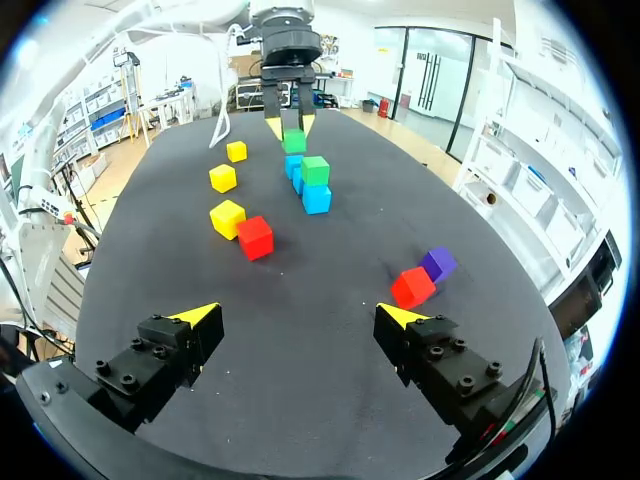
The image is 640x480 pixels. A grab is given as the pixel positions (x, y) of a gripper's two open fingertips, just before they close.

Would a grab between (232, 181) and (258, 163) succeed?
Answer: No

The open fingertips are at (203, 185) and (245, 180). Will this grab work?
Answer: Yes

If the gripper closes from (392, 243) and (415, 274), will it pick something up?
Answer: No

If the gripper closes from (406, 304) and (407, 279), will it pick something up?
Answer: No

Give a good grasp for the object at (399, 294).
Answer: [[407, 269], [409, 317]]

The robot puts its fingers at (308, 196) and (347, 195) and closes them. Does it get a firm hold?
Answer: No

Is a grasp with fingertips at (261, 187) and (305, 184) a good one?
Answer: No

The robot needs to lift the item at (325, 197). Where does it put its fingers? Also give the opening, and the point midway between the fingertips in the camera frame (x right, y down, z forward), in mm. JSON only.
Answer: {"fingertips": [[295, 187], [332, 183]], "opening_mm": 52, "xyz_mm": [10, -63, 271]}

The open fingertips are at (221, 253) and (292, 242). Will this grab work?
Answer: Yes

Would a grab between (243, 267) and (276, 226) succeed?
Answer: Yes

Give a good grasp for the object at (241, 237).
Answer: [[232, 252], [277, 234]]

